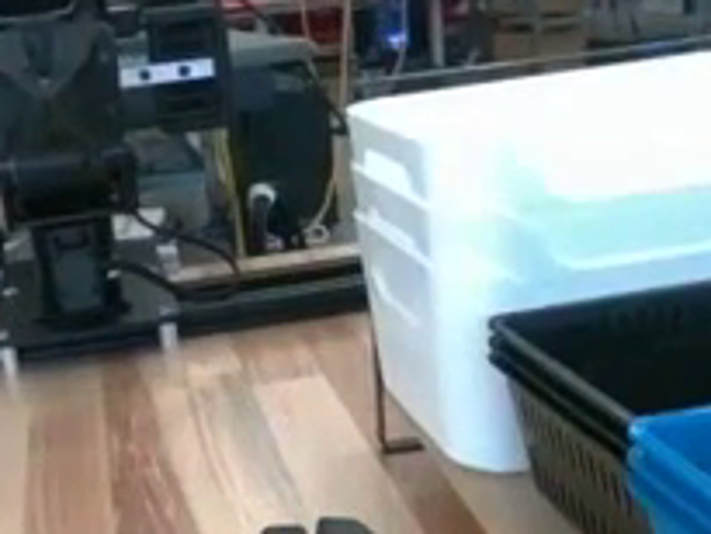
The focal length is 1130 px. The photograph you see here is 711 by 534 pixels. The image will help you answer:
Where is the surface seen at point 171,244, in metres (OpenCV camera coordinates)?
(-0.137, -0.016, 0.825)

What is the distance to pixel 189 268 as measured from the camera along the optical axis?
78.9 cm

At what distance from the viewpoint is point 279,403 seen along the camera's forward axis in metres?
0.58

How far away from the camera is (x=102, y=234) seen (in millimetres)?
717

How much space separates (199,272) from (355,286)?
122 millimetres

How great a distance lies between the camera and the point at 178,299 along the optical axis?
28.98 inches

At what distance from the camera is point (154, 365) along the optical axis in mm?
644

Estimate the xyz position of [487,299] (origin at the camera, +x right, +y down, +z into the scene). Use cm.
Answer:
(5.1, 1.4, 45.9)

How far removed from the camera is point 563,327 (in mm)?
462

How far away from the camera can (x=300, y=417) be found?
55.8cm

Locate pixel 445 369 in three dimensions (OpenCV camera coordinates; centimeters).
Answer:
(3.6, 4.4, 47.8)

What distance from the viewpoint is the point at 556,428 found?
42.1cm

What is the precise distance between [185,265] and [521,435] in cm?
38.5

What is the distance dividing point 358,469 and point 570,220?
0.468 ft

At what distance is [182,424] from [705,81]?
0.983 ft

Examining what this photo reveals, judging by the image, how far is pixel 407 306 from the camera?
1.639 feet
